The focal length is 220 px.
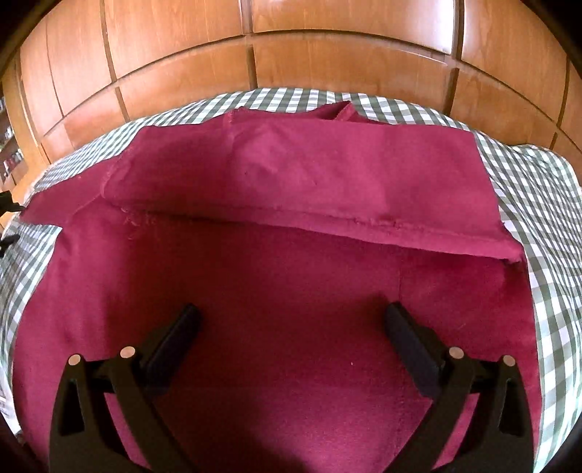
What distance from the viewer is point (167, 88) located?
1.155ft

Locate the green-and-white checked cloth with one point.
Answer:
(546, 218)

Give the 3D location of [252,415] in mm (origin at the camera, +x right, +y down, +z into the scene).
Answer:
(-16, 77, 77)

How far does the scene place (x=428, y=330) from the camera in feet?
0.243

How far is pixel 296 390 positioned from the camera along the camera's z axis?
0.084m

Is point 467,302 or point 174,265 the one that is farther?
point 174,265

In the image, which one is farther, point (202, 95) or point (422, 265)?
point (202, 95)

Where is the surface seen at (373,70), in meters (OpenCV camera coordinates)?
(0.147, -0.295, 0.281)

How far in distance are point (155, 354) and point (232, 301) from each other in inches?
2.09

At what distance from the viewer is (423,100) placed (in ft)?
0.960

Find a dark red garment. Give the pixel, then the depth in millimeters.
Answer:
[291, 262], 124 millimeters

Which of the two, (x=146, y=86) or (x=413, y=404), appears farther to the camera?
(x=146, y=86)

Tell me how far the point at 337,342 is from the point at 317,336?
0.010 m

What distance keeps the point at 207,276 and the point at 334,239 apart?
7.7cm

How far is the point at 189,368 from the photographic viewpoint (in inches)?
3.56

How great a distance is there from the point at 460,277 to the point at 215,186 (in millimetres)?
166

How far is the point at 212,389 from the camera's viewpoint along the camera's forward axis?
8.4cm

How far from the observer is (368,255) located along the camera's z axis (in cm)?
12.3

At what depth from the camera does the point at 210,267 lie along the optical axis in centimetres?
12.7
